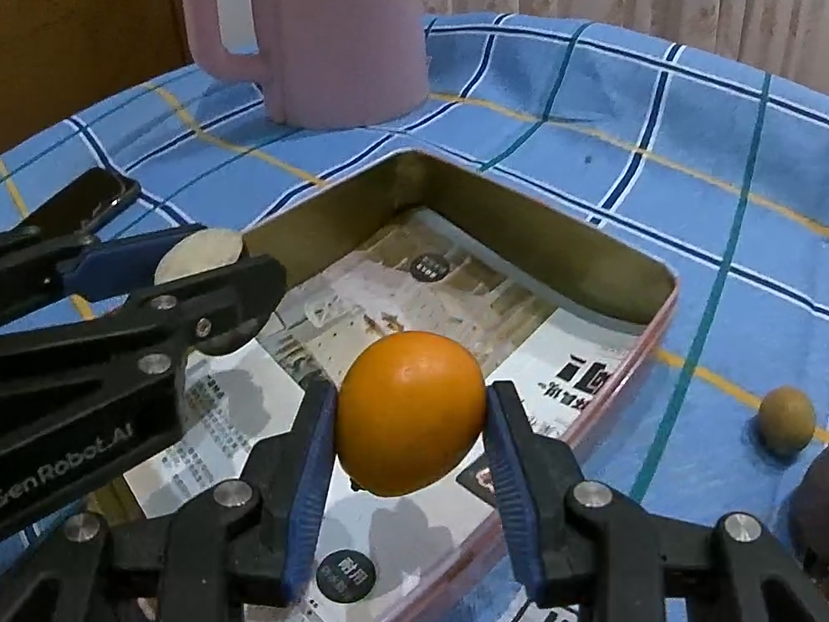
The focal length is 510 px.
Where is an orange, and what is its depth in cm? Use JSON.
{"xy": [411, 398], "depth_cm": 10.6}
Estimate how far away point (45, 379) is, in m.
0.080
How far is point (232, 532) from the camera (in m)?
0.069
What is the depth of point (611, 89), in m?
0.342
